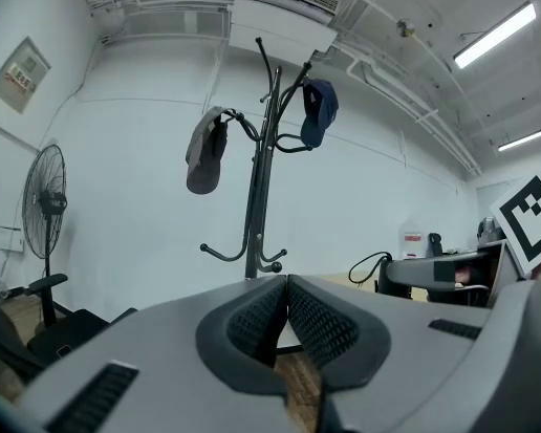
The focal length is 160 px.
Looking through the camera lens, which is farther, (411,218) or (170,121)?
(411,218)

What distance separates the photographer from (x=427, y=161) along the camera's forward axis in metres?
1.971

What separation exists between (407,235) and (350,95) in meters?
2.038

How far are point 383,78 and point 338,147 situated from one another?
103.6cm

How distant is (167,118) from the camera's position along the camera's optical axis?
3.877ft

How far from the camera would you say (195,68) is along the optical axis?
1.235 meters

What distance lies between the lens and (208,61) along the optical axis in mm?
1262

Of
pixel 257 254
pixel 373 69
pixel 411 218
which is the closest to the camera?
pixel 257 254

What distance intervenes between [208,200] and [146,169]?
61.4 cm

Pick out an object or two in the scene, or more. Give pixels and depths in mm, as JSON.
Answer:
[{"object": "coat stand", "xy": [257, 199], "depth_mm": 434}]

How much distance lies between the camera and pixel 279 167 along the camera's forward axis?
54.58 inches

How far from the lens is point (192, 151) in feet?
1.367

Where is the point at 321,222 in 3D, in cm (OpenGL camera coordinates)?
(47.5, -6.5, -144.3)

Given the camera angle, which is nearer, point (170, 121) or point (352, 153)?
point (170, 121)

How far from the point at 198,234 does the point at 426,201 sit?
3151 millimetres

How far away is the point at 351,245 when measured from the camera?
1505mm

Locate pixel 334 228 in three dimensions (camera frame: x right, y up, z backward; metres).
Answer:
(0.625, -0.121, -1.472)

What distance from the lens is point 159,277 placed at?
3.706 ft
